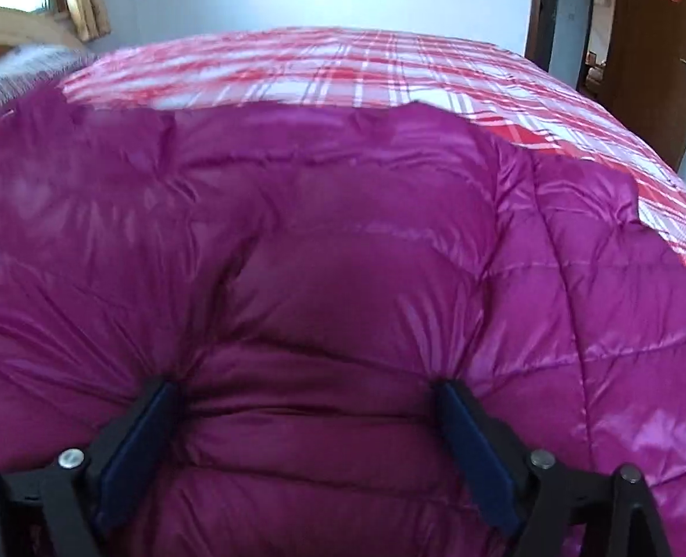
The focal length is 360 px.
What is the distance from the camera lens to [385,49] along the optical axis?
0.63 metres

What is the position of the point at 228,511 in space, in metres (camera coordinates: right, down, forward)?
(-0.027, 0.058, 0.071)

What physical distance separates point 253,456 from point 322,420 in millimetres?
21

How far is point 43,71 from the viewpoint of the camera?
72.7 cm

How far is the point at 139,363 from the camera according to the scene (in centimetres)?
10.2

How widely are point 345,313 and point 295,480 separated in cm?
5.2

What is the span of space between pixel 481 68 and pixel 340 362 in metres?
0.70

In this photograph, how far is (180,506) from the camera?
6.9cm

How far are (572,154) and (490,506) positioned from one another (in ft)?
1.17

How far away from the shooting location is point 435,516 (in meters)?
0.07

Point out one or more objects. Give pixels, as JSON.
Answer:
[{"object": "brown door", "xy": [663, 33]}, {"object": "striped pillow", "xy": [7, 74]}]

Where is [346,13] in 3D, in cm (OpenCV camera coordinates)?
(6.9, -153.8, 164.4)

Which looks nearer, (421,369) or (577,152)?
(421,369)

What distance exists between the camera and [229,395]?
9.5 cm

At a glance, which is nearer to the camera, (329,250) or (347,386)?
(347,386)

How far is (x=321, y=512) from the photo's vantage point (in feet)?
0.24

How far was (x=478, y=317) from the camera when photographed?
0.12 metres

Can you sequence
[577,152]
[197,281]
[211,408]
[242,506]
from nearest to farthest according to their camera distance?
[242,506], [211,408], [197,281], [577,152]
